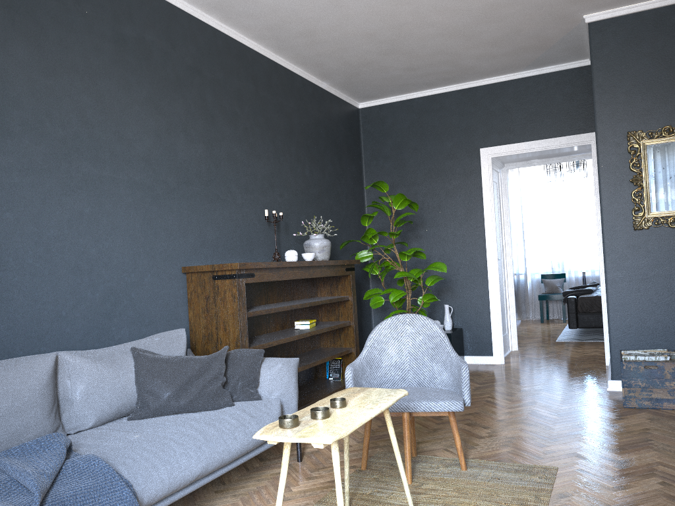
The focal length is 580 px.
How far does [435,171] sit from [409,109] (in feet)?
2.56

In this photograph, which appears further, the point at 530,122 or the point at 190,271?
the point at 530,122

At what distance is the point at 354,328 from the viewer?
5273 millimetres

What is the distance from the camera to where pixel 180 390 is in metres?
2.86

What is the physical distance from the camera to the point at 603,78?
15.3 feet

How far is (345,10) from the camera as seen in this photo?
433 centimetres

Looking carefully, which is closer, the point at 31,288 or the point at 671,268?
the point at 31,288

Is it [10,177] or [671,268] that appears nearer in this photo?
[10,177]

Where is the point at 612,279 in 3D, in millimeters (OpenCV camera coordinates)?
(2182, 138, 4644)

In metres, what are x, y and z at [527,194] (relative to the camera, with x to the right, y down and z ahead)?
(3.36, -1.21, 10.32)

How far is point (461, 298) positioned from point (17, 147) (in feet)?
15.1

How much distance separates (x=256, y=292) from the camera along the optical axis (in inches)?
180

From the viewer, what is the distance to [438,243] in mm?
6418

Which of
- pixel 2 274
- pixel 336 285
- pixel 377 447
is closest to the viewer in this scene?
pixel 2 274

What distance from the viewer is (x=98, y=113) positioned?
10.9ft

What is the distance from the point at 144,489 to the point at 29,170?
1692mm

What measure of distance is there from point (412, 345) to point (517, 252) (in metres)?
7.69

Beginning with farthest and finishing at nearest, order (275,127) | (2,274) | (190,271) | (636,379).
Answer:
1. (275,127)
2. (636,379)
3. (190,271)
4. (2,274)

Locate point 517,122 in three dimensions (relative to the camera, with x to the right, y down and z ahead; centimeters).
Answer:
(186, -144, 603)

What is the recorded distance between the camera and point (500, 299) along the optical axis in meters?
6.15

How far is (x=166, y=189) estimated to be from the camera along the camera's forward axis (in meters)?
3.78

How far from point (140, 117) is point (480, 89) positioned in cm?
388

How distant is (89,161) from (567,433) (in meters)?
3.24
